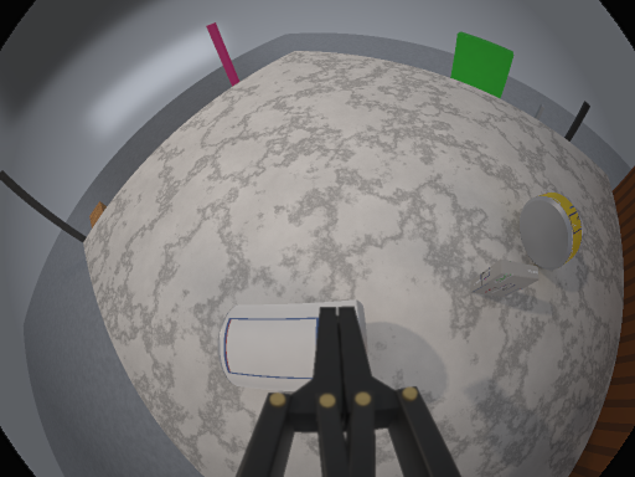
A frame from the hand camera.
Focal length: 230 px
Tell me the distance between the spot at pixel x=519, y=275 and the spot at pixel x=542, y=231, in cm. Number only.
9

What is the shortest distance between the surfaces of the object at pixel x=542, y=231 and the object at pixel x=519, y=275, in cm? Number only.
6

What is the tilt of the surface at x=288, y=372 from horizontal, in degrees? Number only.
29

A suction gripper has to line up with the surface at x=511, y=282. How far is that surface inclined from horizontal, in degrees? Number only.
90

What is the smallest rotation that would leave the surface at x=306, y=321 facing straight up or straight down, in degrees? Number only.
31

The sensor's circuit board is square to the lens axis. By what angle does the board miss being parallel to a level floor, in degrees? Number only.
28

